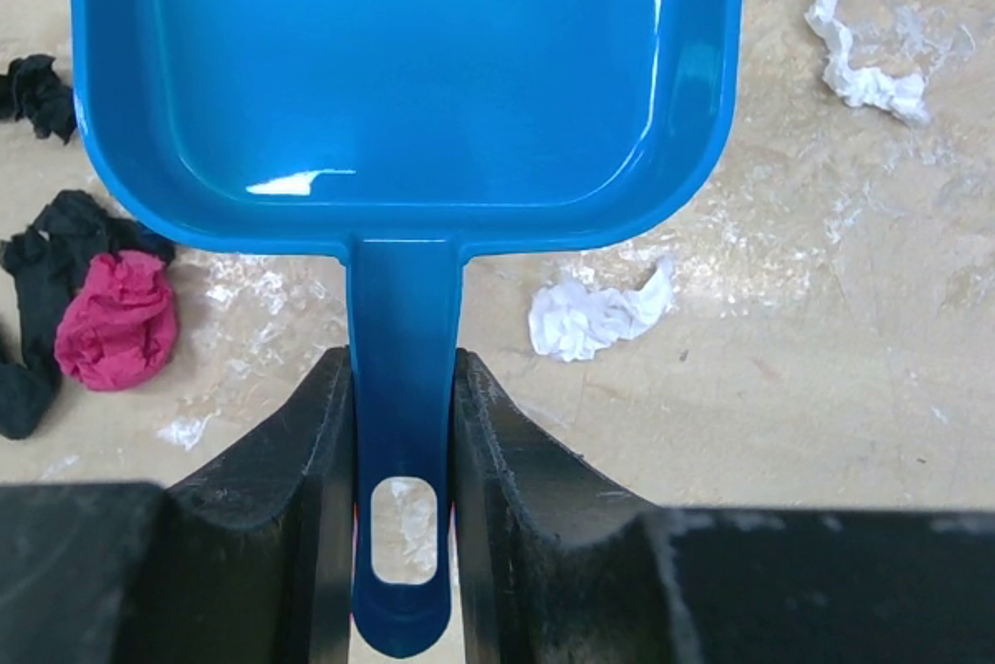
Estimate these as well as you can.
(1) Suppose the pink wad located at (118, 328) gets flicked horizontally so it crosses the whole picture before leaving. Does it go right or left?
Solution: right
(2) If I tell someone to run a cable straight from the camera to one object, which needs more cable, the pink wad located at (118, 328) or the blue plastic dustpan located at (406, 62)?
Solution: the pink wad
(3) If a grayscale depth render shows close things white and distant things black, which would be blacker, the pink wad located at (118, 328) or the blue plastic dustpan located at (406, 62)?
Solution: the pink wad
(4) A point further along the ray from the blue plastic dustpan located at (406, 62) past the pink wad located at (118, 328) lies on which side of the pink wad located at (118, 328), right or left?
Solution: left
